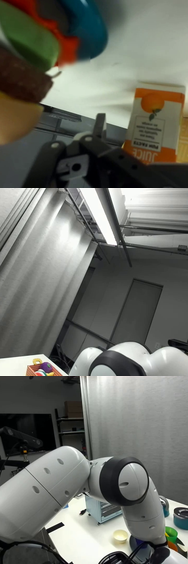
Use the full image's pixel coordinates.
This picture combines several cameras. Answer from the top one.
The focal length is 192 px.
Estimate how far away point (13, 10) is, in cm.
5.8
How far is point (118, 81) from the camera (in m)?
0.172
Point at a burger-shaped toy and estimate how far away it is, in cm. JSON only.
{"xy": [1, 60], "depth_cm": 5.8}
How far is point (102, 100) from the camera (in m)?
0.278
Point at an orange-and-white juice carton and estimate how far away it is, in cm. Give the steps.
Location: (152, 122)
Edges: (129, 119), (179, 126)
Size in pixels = sqrt((179 - 129)**2 + (126 - 119)**2) = 50 px
Physical size ~ 3.8 cm
Depth = focal length * physical size / size in pixels = 192 * 3.8 / 50 = 14.6 cm
